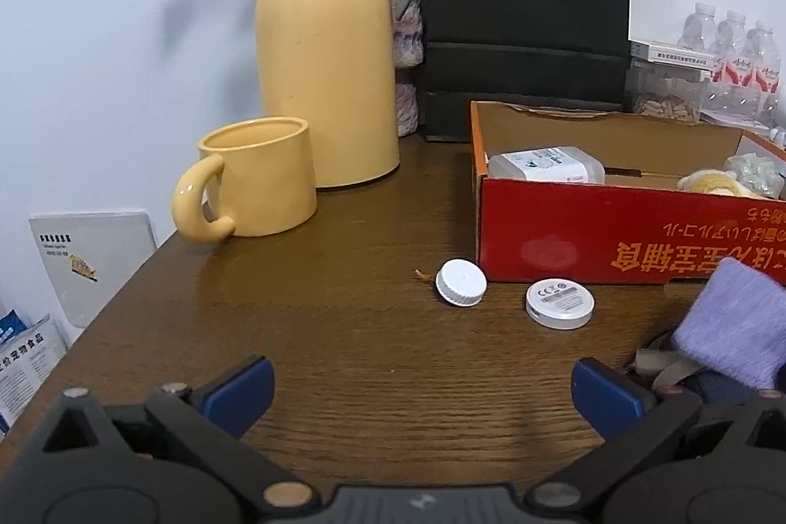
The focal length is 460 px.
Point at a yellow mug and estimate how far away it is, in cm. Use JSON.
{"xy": [258, 178], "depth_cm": 32.3}
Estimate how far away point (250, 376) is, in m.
0.119
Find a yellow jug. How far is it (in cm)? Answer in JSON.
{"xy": [325, 55], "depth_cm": 36.8}
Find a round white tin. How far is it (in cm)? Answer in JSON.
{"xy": [560, 304], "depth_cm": 24.9}
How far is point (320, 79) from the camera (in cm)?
37.7
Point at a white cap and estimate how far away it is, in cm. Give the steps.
Pixel: (462, 283)
Edge pixels: (438, 270), (483, 297)
Size in pixels = √((483 − 438)² + (297 − 270)²) = 52 px
Real size ≈ 3.0 cm
Depth = focal length × real size / size in pixels = 460 × 3.0 / 52 = 26.5 cm
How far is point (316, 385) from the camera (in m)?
0.211
